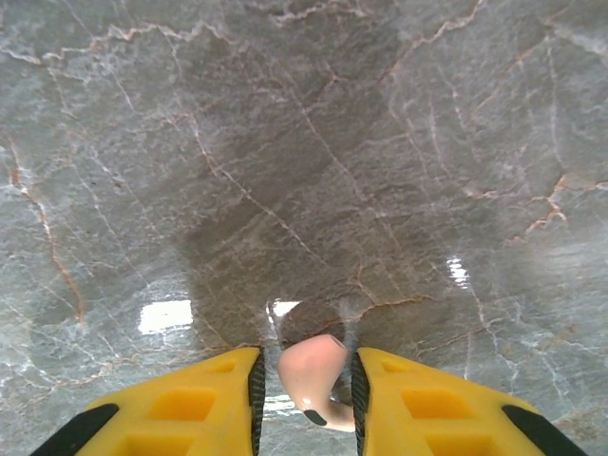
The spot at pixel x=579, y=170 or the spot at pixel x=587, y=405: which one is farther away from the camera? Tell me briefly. That's the spot at pixel x=587, y=405.
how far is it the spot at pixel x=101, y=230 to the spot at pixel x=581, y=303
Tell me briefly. Around 0.110 m, point to point.
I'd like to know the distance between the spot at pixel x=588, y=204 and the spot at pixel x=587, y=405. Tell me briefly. Estimated: 0.060 m.
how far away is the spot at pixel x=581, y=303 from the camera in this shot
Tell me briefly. Close to 0.086 m.
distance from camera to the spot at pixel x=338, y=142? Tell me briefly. The camera is 0.072 m from the spot at pixel x=338, y=142.
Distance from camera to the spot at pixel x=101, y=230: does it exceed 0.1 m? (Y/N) N.
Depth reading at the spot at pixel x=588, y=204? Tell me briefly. 0.076 m from the camera.
